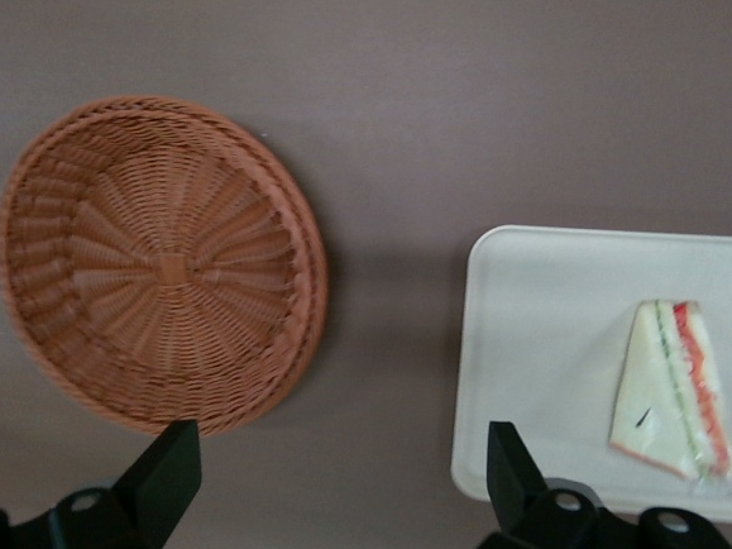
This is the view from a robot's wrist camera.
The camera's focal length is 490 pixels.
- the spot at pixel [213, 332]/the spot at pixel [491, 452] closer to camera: spot at pixel [491, 452]
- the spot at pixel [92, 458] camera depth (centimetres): 52.6
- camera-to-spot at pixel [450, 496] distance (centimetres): 48.3
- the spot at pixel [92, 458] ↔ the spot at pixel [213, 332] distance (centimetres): 21.1
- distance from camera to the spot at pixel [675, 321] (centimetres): 40.5
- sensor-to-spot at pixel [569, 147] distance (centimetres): 40.3
